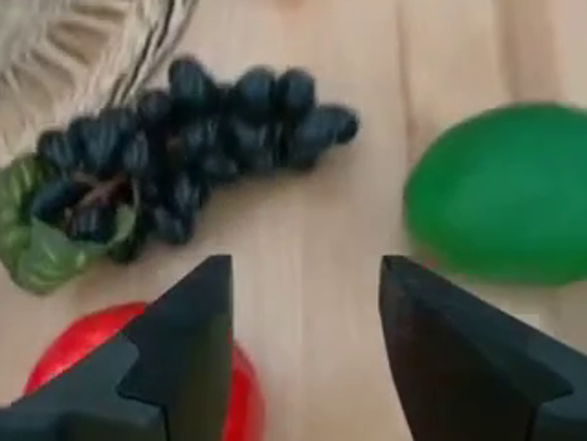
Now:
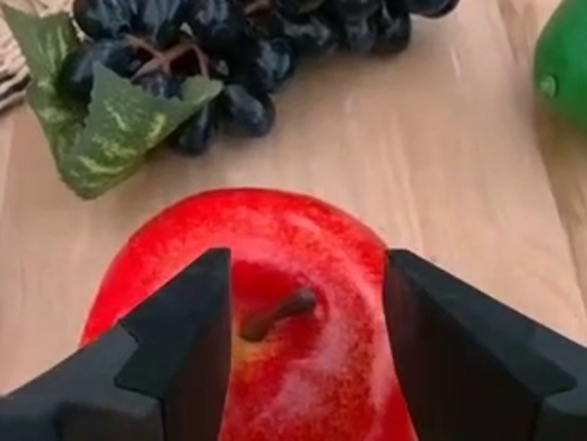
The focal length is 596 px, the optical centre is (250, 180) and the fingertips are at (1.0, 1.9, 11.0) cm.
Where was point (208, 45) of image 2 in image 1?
[140, 175]
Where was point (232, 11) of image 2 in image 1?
[151, 157]
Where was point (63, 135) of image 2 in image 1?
[25, 249]
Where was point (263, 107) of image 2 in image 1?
[182, 224]
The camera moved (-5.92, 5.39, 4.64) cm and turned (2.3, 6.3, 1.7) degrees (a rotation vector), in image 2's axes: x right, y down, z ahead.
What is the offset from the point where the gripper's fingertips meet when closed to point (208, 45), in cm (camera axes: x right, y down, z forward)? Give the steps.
Match in image 1: (140, 175)
Lens distortion: small
With the camera's turn undone = (140, 175) rotated by (-2.3, -6.3, -1.7) degrees = (71, 203)
Shift in y = 203 - 45 = 158 px
Pixels from centre = 203 - 180 = 23 px
Depth = (focal length * move down - pixels from centre * move ahead) / shift = (596 * 5.39 - 23 * 4.64) / 158 = (3212.44 - 106.72) / 158 = 3105.72 / 158 = 19.7 cm
Right of the camera = (x - centre x) * depth / focal length = (208 - 250) * 19.7 / 596 = -1.4 cm
Down from the camera = (y - centre y) * depth / focal length = (45 - 180) * 19.7 / 596 = -4.5 cm
Offset = (right, down, depth) - fingertips = (-1.4, -4.5, 19.7) - (1.0, 1.9, 11.0) = (-2.4, -6.4, 8.7) cm
If I closed now, would that point be between the fingertips? no
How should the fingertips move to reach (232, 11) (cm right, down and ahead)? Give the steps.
Match in image 1: (151, 157)
Lens distortion: small
With the camera's turn undone = (151, 157) rotated by (-2.3, -6.3, -1.7) degrees = (82, 185)
Shift in y = 185 - 11 = 174 px
Pixels from centre = 185 - 180 = 5 px
Depth = (focal length * move down - pixels from centre * move ahead) / shift = (596 * 5.39 - 5 * 4.64) / 174 = (3212.44 - 23.2) / 174 = 3189.24 / 174 = 18.3 cm
Right of the camera = (x - centre x) * depth / focal length = (232 - 250) * 18.3 / 596 = -0.6 cm
Down from the camera = (y - centre y) * depth / focal length = (11 - 180) * 18.3 / 596 = -5.2 cm
Offset = (right, down, depth) - fingertips = (-0.6, -5.2, 18.3) - (1.0, 1.9, 11.0) = (-1.6, -7.1, 7.3) cm
If I closed now, would that point be between the fingertips? no
